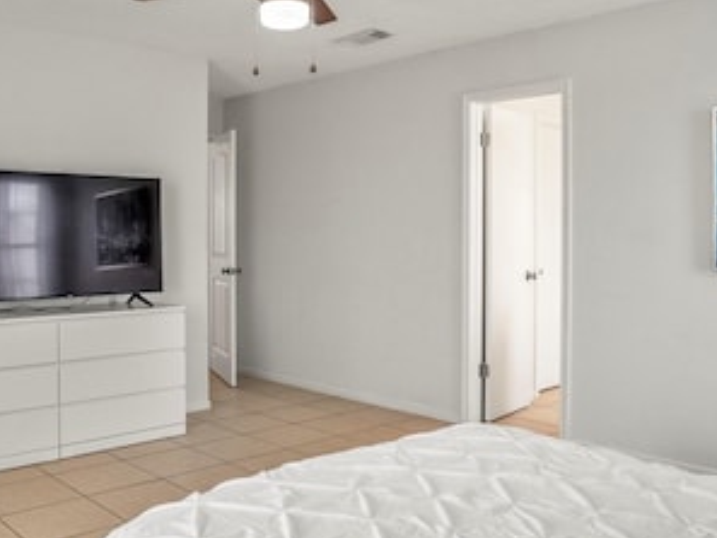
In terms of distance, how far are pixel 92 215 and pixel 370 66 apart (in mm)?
2341

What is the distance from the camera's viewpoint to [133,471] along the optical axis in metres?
4.21

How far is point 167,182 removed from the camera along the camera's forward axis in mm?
5257

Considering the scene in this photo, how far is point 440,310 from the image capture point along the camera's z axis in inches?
216

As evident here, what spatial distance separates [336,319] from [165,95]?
2173 millimetres

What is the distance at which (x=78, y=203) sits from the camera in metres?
4.59

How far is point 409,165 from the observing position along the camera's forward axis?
18.3ft

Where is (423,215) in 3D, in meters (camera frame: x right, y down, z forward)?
(0.44, -0.38, 5.51)

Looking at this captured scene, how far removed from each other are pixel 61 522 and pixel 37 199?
188cm

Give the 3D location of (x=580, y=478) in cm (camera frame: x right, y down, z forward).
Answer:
(61, 58, 233)

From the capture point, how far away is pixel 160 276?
507 cm

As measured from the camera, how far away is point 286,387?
652cm

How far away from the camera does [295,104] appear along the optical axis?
20.8ft

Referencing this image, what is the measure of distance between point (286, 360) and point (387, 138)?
2.12 m

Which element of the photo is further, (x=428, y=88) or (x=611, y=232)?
(x=428, y=88)

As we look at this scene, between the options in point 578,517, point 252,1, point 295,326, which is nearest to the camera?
point 578,517

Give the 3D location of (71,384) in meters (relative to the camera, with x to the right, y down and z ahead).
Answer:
(-1.65, 0.66, 4.41)

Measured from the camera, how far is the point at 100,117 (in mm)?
4884

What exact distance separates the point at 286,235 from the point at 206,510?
4.66 m

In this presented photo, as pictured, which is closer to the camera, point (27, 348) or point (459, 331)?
point (27, 348)

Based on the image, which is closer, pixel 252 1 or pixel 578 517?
pixel 578 517

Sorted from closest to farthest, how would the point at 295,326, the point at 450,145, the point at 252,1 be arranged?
the point at 252,1 → the point at 450,145 → the point at 295,326

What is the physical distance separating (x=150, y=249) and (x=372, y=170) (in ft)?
5.81
